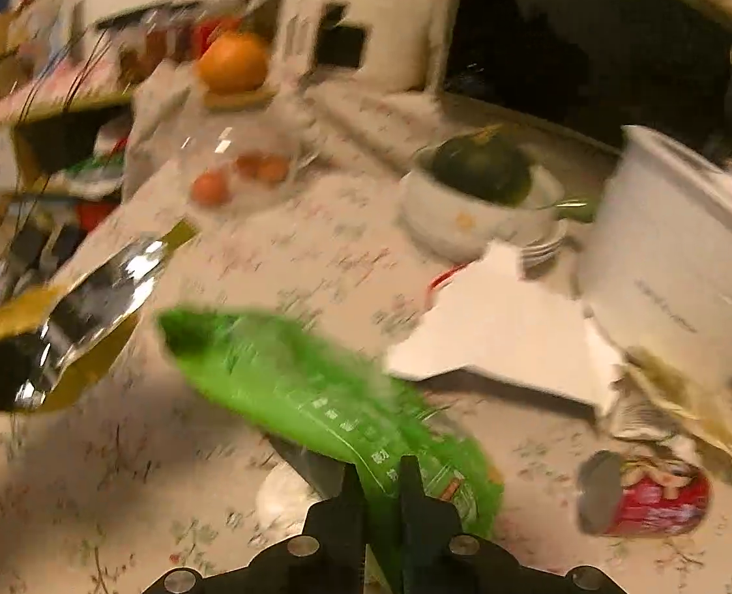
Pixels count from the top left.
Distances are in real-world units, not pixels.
direct distance pixel (227, 430)–pixel (637, 148) = 0.366 metres
nearer of pixel (637, 148) and pixel (227, 430) = Pixel (227, 430)
spatial distance pixel (699, 275) to pixel (307, 215) = 0.340 metres
depth diff pixel (539, 176) - pixel (445, 301) = 0.084 metres
